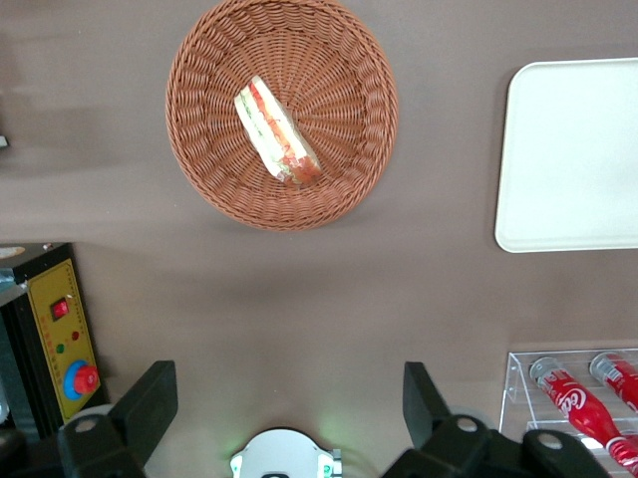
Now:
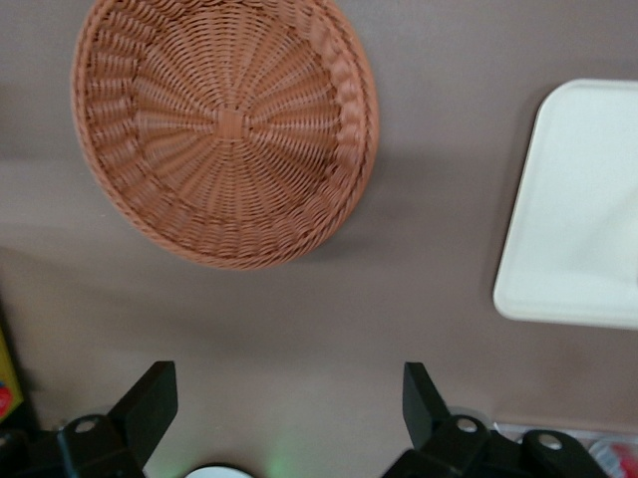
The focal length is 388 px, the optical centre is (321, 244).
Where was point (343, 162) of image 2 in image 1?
[371, 138]
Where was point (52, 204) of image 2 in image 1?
[133, 200]
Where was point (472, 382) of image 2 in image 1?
[488, 317]
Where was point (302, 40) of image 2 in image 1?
[333, 51]
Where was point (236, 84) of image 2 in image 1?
[287, 86]
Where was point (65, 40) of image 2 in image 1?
[151, 67]
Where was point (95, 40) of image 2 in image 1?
[185, 61]
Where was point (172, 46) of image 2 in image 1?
[236, 63]
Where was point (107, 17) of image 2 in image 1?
[195, 44]
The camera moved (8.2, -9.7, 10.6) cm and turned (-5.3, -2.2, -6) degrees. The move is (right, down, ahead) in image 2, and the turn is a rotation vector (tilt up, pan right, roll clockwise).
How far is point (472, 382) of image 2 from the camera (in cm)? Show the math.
In image 1: (488, 317)
Lens distortion: small
With the camera's turn undone = (488, 317) rotated by (5.3, 2.2, 6) degrees = (496, 299)
Parallax in y = 299 - 382 = -83 px
Pixels from centre = 299 - 244 = 55 px
Depth = (focal length × move down - pixels from centre × move ahead) / parallax = (388 × (-9.7) - 55 × 10.6) / (-83) = (-3763.6 - 583) / (-83) = -4346.6 / (-83) = 52.4 cm
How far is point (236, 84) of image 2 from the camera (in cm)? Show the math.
In image 1: (287, 86)
Lens distortion: small
With the camera's turn undone = (287, 86) rotated by (5.3, 2.2, 6) degrees = (320, 41)
Parallax in x = 320 - 236 = 84 px
Pixels from centre = 320 - 321 = -1 px
Depth = (focal length × move right - pixels from centre × move ahead) / parallax = (388 × 8.2 - (-1) × 10.6) / 84 = (3181.6 - (-10.6)) / 84 = 3192.2 / 84 = 38.0 cm
